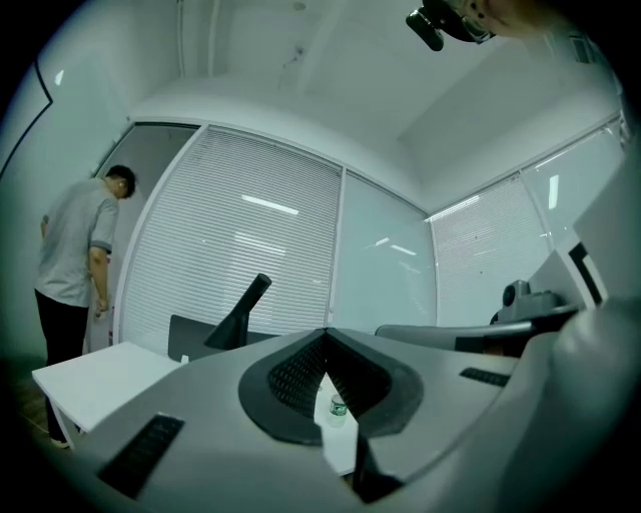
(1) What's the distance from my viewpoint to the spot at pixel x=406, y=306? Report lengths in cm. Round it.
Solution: 116 centimeters
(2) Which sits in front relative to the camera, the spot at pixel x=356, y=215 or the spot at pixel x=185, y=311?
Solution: The spot at pixel x=185, y=311
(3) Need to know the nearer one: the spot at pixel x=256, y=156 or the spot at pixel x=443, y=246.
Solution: The spot at pixel x=256, y=156
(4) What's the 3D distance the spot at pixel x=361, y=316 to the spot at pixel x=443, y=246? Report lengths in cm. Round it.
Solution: 129 centimeters
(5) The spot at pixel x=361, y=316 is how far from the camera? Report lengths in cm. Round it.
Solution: 97 centimeters
